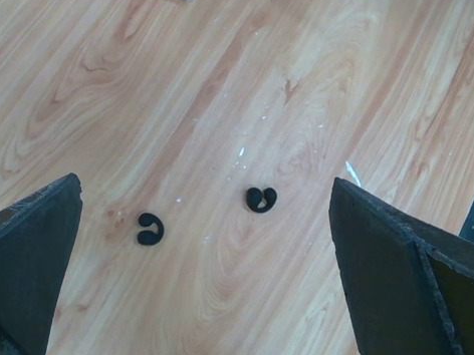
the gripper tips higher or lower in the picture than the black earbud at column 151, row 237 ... Higher
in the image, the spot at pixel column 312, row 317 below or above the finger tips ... Below
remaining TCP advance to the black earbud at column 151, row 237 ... 80 mm
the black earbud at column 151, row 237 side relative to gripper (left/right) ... Left
